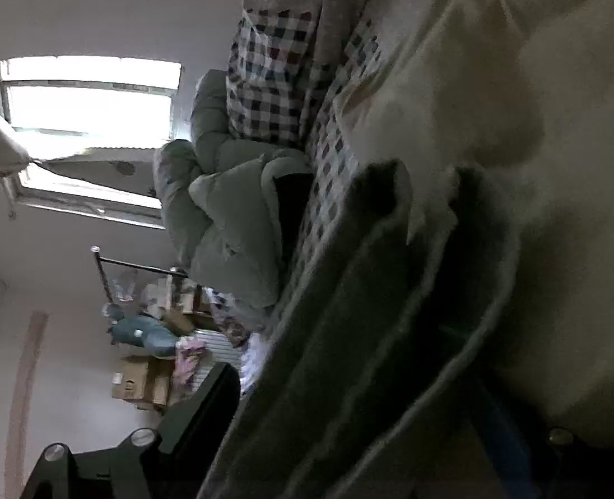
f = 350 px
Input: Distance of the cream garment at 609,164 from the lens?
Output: ~8.4 cm
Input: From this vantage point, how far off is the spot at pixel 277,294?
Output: ~74.9 cm
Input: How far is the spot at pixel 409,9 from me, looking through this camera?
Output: ~36.3 cm
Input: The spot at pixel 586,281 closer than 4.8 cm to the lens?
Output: no
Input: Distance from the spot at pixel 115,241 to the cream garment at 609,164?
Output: ~216.8 cm
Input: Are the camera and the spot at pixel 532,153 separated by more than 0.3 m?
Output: no
